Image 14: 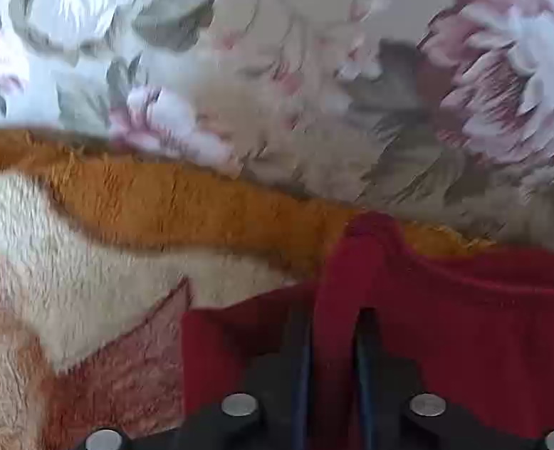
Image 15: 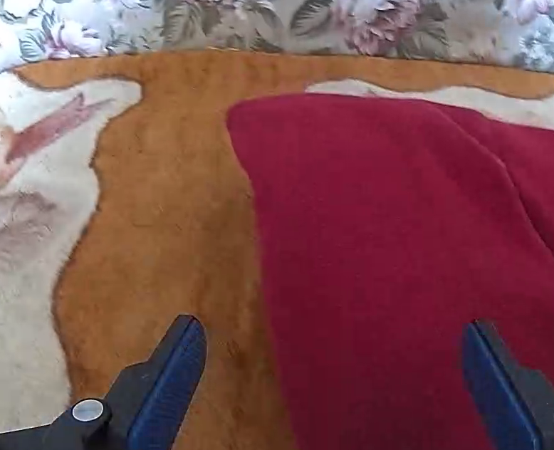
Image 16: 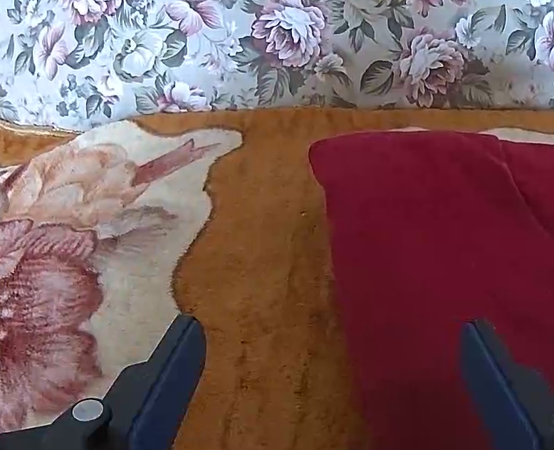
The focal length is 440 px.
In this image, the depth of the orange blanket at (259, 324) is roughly twenty-seven centimetres.
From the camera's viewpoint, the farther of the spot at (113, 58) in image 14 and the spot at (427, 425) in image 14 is the spot at (113, 58) in image 14.
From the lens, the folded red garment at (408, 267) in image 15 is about fifteen centimetres away.
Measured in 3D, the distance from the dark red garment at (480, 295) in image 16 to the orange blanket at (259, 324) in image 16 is thirteen centimetres.
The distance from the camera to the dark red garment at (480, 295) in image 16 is eighteen centimetres.
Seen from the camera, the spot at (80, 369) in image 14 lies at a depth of fifteen centimetres.
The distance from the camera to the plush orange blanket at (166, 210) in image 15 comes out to twenty-five centimetres.
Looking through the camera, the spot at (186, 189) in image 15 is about twenty-six centimetres away.
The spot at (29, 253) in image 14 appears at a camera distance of sixteen centimetres.
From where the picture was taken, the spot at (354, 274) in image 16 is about twenty-one centimetres away.
